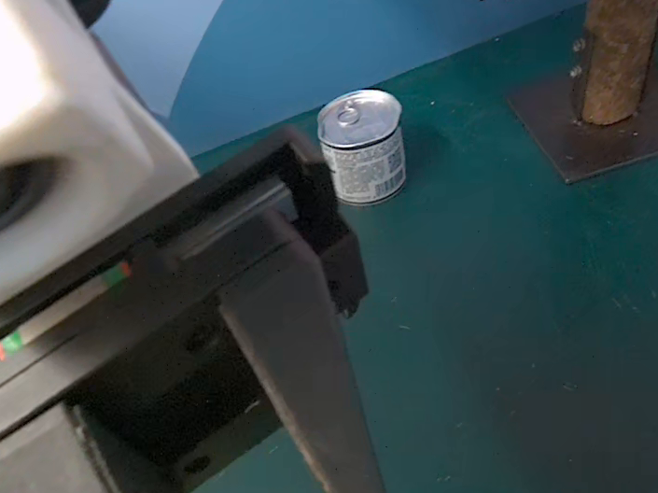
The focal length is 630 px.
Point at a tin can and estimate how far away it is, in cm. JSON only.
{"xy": [358, 123], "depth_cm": 55.5}
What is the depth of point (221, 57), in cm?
65.6
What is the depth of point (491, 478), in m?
0.39
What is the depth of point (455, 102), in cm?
64.3
